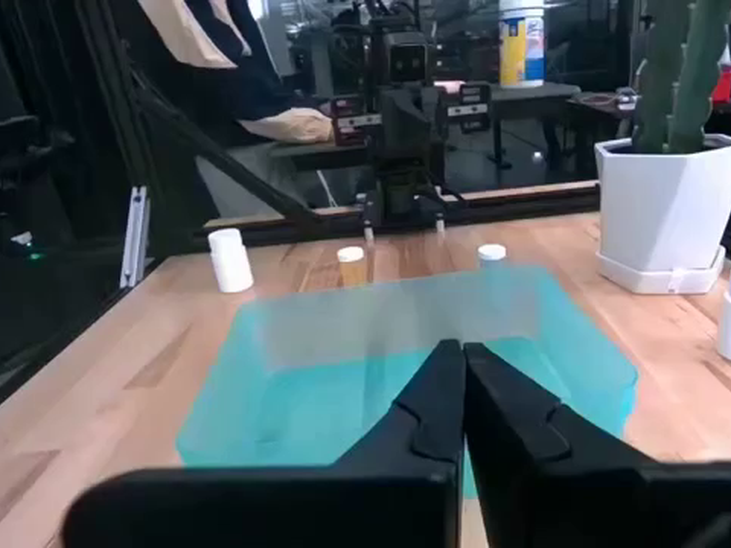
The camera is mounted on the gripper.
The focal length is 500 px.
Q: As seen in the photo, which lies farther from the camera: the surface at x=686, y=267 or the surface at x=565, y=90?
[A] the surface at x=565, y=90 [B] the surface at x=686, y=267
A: A
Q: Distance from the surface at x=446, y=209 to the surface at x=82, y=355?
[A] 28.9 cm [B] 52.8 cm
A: B
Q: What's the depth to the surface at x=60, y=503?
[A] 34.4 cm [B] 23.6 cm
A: A
